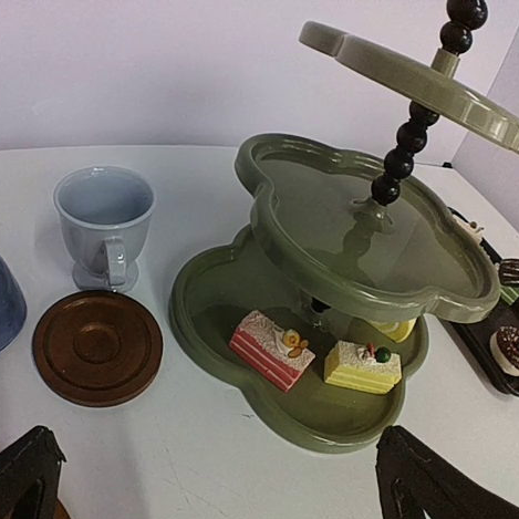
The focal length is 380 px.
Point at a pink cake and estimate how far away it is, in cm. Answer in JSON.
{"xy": [259, 340], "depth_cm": 29.8}
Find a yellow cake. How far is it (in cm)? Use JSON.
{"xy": [353, 367], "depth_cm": 30.0}
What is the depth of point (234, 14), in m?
0.47
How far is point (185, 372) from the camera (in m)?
0.30
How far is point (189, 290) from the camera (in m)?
0.36
